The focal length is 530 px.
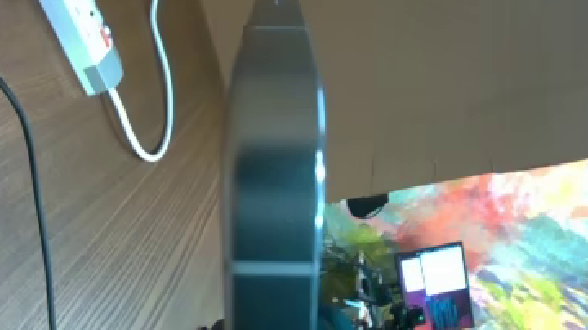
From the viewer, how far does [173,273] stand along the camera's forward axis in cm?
63.0

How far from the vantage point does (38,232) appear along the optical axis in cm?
41.2

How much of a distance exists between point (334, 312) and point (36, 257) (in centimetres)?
162.9

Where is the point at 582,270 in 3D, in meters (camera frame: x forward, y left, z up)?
(2.525, -1.345, -0.492)

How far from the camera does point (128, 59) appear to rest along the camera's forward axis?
1.980 feet

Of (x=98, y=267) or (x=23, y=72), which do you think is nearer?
(x=23, y=72)

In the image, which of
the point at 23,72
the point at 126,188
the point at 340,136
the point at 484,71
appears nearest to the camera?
the point at 23,72

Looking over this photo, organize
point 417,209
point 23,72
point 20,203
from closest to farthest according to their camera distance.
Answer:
point 20,203 → point 23,72 → point 417,209

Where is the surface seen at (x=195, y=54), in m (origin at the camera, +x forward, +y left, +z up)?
(0.819, 0.155, 0.172)

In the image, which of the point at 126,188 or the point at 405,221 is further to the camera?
the point at 405,221

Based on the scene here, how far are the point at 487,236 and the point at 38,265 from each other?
2.377 meters

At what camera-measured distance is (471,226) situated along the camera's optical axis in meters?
2.486

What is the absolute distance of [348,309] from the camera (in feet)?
7.233

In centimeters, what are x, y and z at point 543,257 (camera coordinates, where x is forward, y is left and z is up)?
(251.6, -115.9, -43.0)

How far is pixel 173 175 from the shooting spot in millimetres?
678

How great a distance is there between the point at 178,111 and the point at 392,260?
1.962 meters

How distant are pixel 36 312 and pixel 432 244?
7.595 feet

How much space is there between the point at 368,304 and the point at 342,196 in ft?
4.365

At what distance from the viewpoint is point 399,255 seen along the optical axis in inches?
98.21

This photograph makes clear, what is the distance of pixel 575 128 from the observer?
927 millimetres

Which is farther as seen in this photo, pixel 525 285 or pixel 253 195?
pixel 525 285

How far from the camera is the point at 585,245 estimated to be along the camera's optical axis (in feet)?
8.137

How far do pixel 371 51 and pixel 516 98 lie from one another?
261 millimetres
